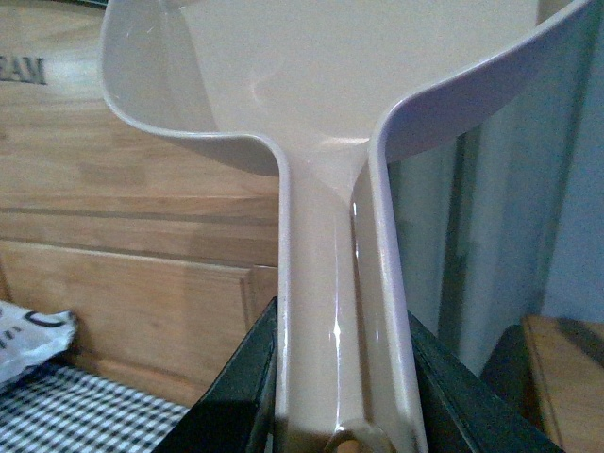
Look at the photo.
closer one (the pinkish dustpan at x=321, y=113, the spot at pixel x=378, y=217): spot at pixel x=378, y=217
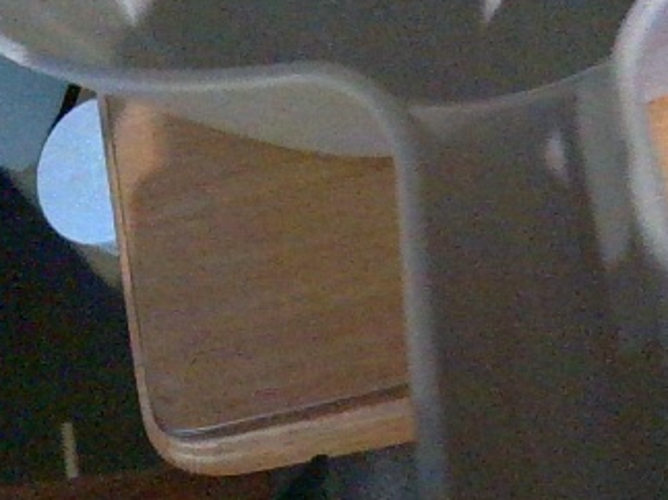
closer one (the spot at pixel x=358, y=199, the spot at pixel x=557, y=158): spot at pixel x=557, y=158
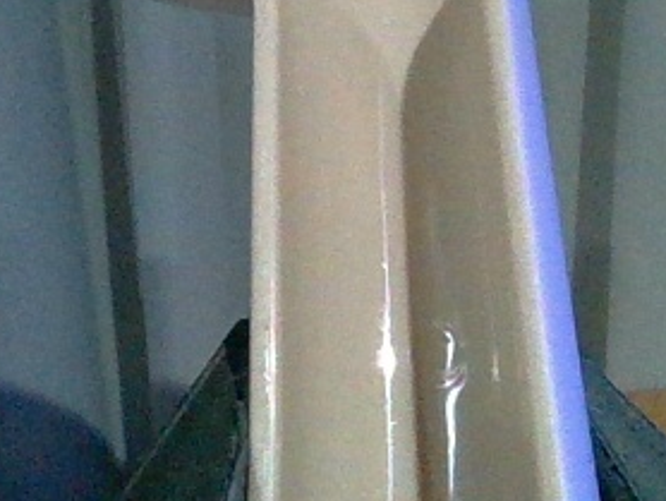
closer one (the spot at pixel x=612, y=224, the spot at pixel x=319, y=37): spot at pixel x=319, y=37
